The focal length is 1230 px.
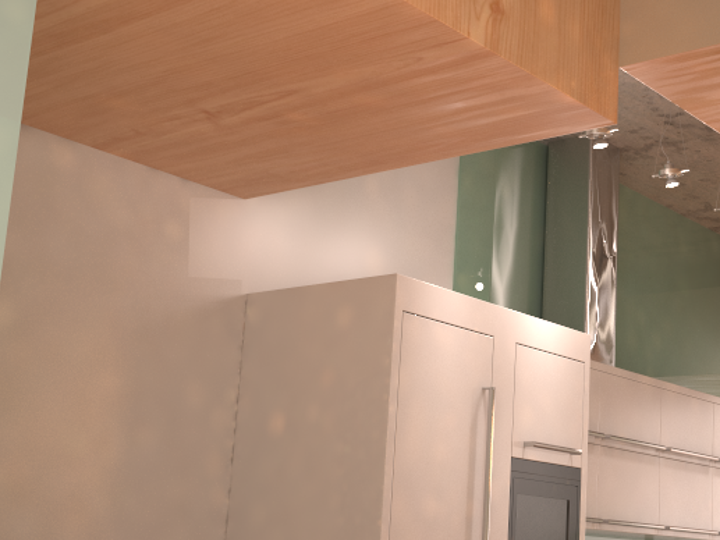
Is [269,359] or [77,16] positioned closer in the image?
[77,16]

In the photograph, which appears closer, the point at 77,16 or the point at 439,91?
the point at 77,16

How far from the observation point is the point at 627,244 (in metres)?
6.54

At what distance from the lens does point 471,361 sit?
4.28 metres

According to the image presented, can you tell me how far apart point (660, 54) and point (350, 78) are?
0.89 metres

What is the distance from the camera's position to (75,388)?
155 inches

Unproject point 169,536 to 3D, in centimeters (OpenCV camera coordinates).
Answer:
(-63, 89, 414)

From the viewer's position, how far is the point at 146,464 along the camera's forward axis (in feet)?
13.5

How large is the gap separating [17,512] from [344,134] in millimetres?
1497

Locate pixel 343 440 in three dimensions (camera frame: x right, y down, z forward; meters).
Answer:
(-0.05, 0.56, 4.04)

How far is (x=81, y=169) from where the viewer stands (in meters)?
4.05

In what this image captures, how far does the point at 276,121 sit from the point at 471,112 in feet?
1.97

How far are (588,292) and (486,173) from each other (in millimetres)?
730

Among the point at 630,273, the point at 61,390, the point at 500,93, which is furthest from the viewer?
the point at 630,273

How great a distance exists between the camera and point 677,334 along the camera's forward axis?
686 cm

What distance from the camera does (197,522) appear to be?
4.23 m

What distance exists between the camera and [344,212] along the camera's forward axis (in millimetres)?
4943

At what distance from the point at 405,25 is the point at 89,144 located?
1.47 m

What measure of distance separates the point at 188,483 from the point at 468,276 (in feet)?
5.84

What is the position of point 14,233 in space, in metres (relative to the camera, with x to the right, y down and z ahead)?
(-1.04, -0.11, 3.85)

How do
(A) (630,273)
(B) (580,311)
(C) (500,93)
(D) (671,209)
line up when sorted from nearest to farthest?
(C) (500,93) < (B) (580,311) < (A) (630,273) < (D) (671,209)

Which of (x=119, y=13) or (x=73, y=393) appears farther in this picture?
(x=73, y=393)

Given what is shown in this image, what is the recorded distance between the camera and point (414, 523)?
13.0ft
